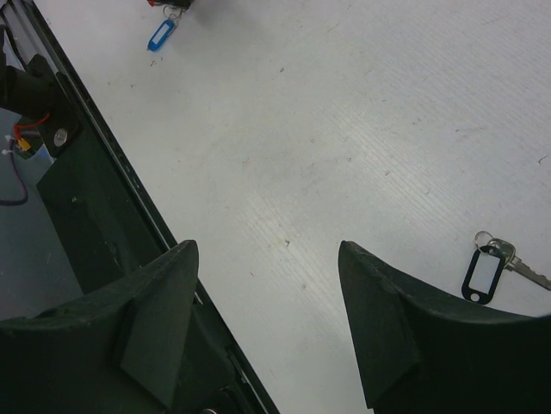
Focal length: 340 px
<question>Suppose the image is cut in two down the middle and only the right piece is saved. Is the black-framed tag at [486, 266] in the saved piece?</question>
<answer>yes</answer>
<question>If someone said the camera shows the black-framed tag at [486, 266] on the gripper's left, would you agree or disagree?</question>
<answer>disagree</answer>
